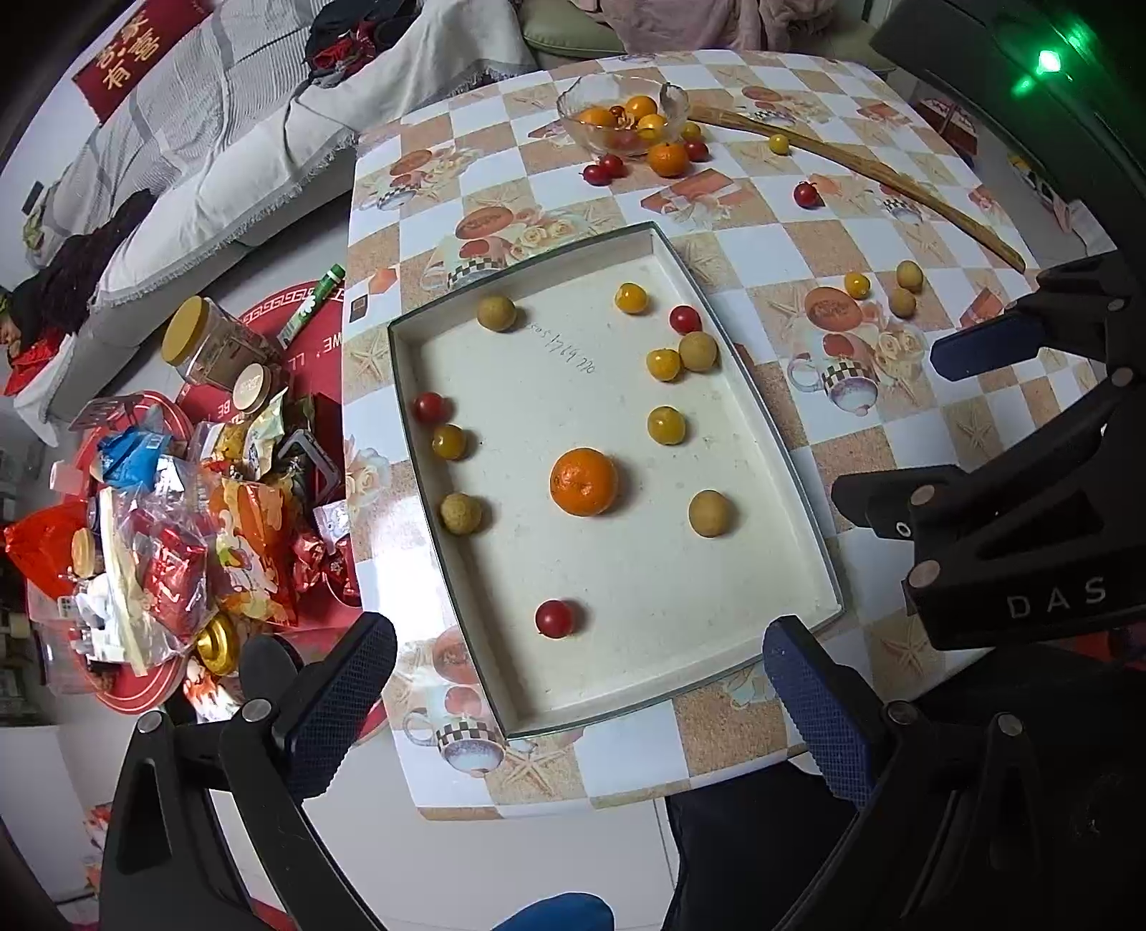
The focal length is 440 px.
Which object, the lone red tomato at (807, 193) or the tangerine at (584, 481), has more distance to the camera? the lone red tomato
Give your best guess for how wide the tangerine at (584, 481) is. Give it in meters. 0.040 meters, roughly.
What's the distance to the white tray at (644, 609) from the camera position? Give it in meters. 0.257 meters, roughly.
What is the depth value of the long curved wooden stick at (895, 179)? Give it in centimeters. I'd estimate 28.7 centimeters.
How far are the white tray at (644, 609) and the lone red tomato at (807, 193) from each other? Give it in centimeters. The distance is about 37.1 centimeters.
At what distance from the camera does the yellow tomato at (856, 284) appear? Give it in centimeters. I'd estimate 26.8 centimeters.
